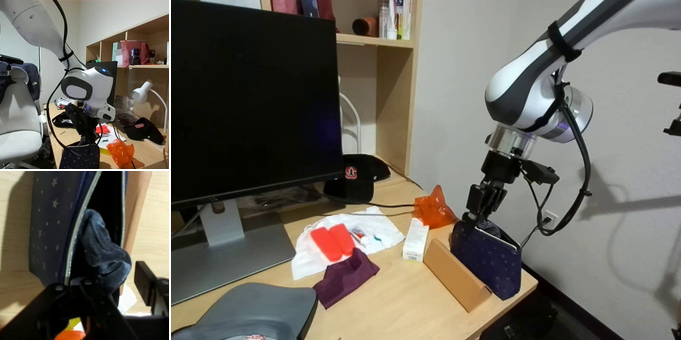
If I'm looking through this camera, how far away is the ribbon seen at (x=101, y=246)?
[A] 0.01 m
[B] 0.13 m
[C] 0.06 m
[D] 0.03 m
=> B
which is nearer, point (x=83, y=332) or point (x=42, y=204)
[A] point (x=83, y=332)
[B] point (x=42, y=204)
=> B
depth of point (x=29, y=259)
[A] 0.25 m
[B] 0.13 m
[C] 0.48 m
[D] 0.07 m
=> A
Checking: how far is the ribbon seen at (x=101, y=246) from point (x=70, y=214)?
[A] 0.01 m
[B] 0.02 m
[C] 0.03 m
=> C
Point (x=70, y=214) or point (x=20, y=173): which one is farther away from the camera?
[A] point (x=70, y=214)
[B] point (x=20, y=173)
=> B
